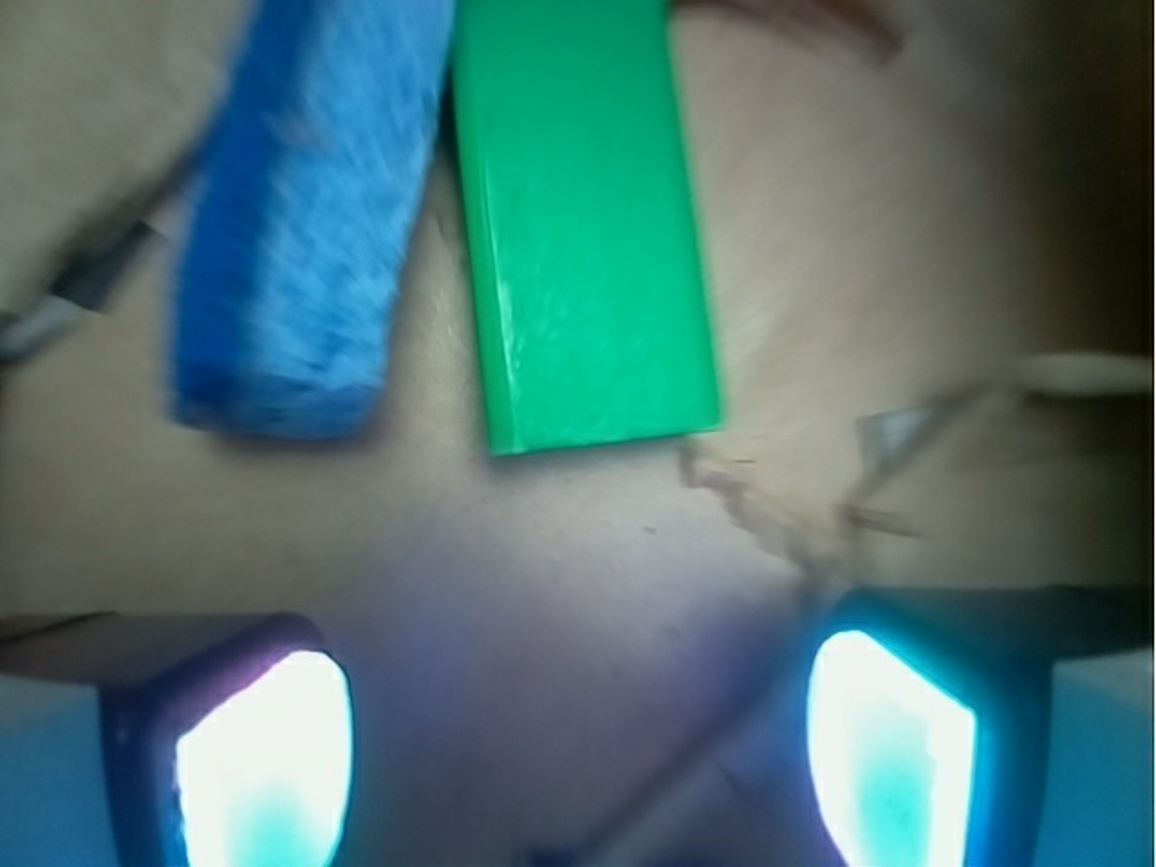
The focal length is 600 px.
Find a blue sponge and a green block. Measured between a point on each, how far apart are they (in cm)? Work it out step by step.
Blue sponge: at (306, 219), depth ≈ 5.5 cm
Green block: at (578, 226), depth ≈ 7.2 cm
Gap across the image ≈ 2.7 cm
Depth gap = 7.2 - 5.5 = 1.7 cm
Total distance = √(gap across the image² + depth gap²) = √(2.7² + 1.7²) = 3.2 cm
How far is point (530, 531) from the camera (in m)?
0.081
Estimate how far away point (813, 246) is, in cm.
9.0
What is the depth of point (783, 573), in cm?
8.6
